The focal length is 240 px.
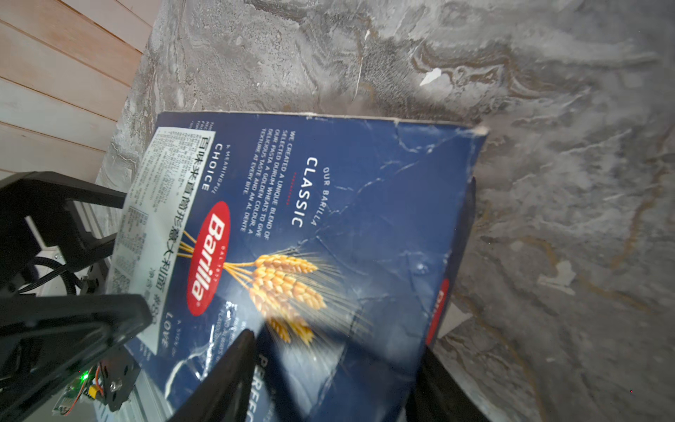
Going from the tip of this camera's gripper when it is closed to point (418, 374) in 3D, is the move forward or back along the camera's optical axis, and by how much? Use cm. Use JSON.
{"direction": "back", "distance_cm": 2.1}

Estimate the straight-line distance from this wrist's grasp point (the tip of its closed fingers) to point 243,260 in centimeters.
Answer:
4.4

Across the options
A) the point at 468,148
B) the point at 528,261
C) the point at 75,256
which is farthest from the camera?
the point at 75,256

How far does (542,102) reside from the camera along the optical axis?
0.116 meters

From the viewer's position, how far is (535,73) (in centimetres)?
11.9

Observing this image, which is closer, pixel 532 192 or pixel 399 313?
pixel 399 313

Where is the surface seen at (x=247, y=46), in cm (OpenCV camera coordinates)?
(-7.7, -15.8, 24.9)

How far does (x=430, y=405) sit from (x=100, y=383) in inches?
15.61

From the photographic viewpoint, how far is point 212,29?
0.291 metres

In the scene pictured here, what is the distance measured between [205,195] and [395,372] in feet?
0.359

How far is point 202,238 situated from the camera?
0.116 metres

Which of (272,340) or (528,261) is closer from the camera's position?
(272,340)

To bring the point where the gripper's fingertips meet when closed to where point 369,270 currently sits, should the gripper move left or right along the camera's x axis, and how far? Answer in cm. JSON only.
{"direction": "right", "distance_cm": 1.7}

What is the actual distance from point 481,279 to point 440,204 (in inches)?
2.93

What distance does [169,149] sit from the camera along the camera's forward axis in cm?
14.5

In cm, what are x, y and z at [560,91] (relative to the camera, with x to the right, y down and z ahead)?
(11.5, -5.2, 11.3)

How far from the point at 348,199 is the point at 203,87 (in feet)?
0.923

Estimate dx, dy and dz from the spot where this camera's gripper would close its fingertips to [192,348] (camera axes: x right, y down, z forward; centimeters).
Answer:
(-5.7, 1.0, 1.3)

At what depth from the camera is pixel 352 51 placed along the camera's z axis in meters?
0.178

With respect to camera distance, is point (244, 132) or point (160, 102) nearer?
point (244, 132)

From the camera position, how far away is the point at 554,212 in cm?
10.8

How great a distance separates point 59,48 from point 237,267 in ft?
1.814

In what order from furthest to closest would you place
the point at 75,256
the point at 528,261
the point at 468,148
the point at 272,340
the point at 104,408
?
the point at 104,408
the point at 75,256
the point at 528,261
the point at 272,340
the point at 468,148

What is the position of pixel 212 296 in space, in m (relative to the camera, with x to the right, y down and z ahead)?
(-0.049, 0.038, 0.107)

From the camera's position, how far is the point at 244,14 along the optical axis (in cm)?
26.0

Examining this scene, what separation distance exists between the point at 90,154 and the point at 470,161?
0.653 meters

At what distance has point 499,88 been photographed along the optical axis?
12.6 centimetres
